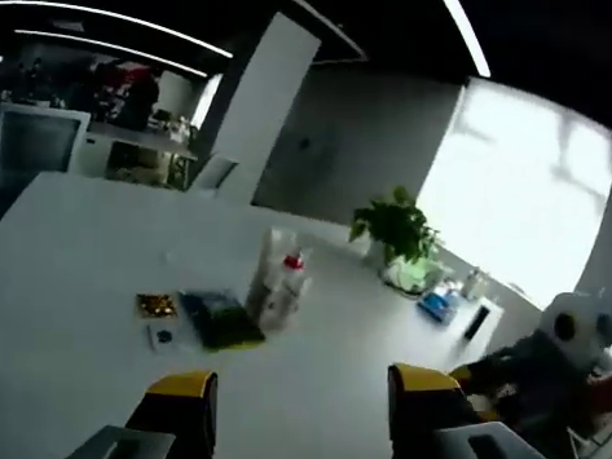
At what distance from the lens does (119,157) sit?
3.27 m

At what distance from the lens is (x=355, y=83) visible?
10.595ft

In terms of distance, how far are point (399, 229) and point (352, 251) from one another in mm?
259

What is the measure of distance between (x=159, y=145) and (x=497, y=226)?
3.27 m

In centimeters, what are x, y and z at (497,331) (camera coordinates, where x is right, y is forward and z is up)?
(161.1, 177.2, -83.1)

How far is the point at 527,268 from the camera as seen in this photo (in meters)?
1.77

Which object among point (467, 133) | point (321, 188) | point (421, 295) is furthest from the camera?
point (321, 188)

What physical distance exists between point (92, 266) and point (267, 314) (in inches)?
13.90

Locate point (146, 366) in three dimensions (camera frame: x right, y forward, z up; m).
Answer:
(-0.210, 0.283, -0.177)

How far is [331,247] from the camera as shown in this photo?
1199 mm

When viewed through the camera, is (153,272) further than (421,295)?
No

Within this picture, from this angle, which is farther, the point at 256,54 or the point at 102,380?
the point at 256,54

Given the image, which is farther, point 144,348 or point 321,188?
point 321,188

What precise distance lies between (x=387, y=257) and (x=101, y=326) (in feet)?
3.28

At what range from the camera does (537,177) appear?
177.3 centimetres

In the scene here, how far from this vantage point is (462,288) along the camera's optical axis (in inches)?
56.49

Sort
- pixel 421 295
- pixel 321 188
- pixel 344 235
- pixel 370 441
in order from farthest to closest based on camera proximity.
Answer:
pixel 321 188 → pixel 344 235 → pixel 421 295 → pixel 370 441

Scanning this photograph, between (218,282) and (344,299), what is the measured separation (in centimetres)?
35.8

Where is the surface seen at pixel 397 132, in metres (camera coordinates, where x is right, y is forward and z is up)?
(1.011, 2.794, 1.084)

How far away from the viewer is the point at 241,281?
61.5 centimetres

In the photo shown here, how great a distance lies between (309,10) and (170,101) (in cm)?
367.7

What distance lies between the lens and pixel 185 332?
38.0cm

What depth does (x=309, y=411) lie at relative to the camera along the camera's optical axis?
0.33m
